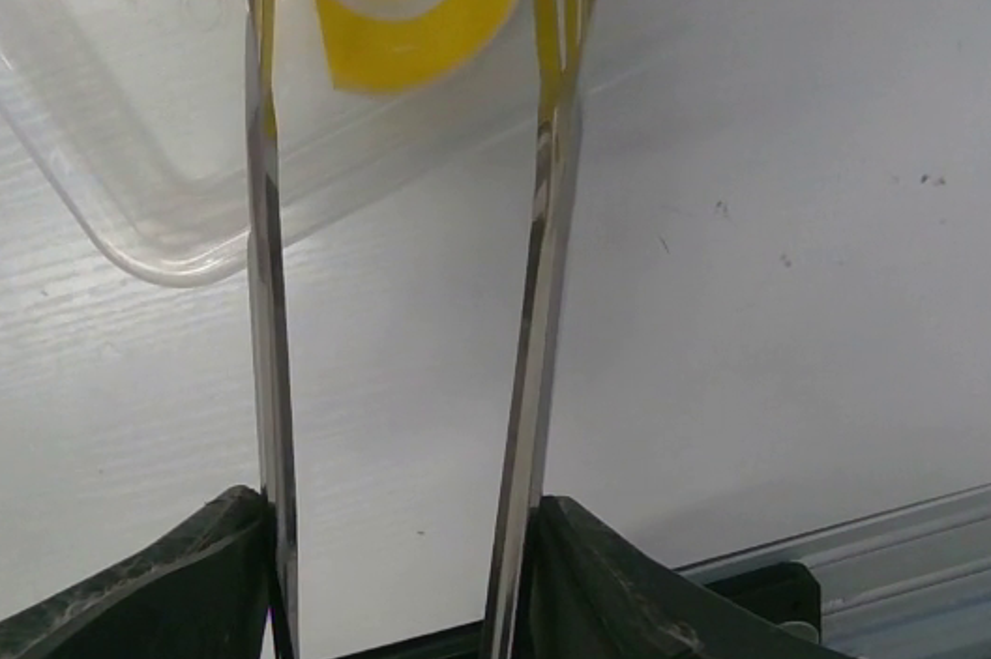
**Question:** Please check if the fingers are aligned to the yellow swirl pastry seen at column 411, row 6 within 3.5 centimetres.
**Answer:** no

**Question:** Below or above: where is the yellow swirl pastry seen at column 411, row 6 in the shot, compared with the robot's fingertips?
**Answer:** above

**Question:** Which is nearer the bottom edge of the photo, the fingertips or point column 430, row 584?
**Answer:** point column 430, row 584

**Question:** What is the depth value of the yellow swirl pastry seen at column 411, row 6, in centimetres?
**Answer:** 17 centimetres

